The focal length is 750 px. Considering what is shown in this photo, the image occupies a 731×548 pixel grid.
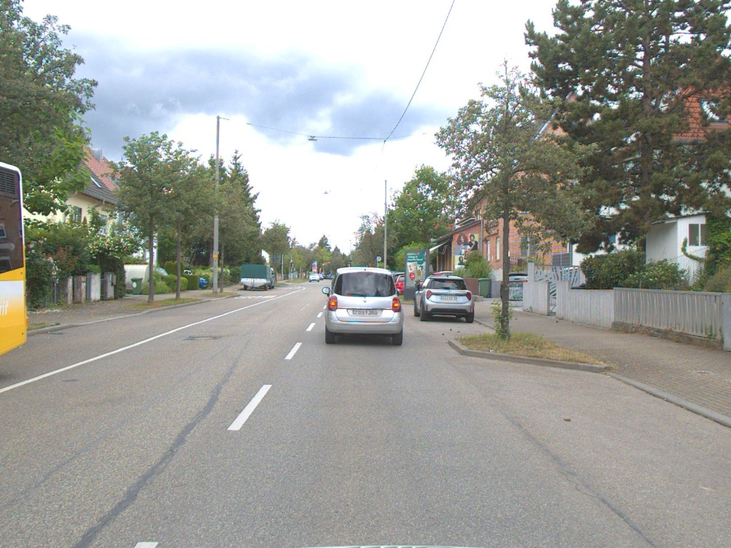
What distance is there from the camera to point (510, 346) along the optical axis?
14.6 meters

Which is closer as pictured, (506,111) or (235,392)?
(235,392)

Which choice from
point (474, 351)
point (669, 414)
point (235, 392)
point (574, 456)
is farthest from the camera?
point (474, 351)

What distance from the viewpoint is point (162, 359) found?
13372mm

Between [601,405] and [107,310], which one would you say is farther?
[107,310]

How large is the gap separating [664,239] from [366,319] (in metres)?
10.6

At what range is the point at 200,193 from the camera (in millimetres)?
35413

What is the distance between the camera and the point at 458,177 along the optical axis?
53.6ft

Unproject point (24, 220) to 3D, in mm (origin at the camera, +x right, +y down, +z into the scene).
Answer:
(-5075, -756, 11191)

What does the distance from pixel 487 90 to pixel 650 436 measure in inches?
358

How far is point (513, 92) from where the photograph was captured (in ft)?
49.3

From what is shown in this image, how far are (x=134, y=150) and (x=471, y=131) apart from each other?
60.4 feet

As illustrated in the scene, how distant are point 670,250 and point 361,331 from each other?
10.5 meters

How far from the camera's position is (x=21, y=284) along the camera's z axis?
1056 centimetres

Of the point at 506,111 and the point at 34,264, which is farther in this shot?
the point at 506,111

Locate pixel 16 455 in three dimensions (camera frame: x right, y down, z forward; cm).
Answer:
(-294, 146, 633)

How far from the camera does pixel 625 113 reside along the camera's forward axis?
68.0ft

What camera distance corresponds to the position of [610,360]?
12.9 meters

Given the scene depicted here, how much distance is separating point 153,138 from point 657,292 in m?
20.8

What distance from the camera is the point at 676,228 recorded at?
20.6m

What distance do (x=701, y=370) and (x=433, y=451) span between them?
7.17 meters

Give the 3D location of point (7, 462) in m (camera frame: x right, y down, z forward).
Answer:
(-2.90, 1.46, 6.08)

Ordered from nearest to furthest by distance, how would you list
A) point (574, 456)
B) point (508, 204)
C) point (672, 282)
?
point (574, 456), point (508, 204), point (672, 282)
